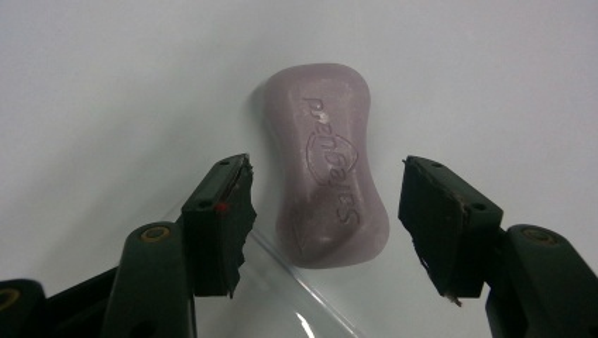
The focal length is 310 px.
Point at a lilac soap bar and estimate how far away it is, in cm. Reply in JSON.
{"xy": [333, 217], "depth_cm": 12.6}
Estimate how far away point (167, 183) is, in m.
0.154
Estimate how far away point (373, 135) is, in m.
0.163
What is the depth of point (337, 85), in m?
0.134
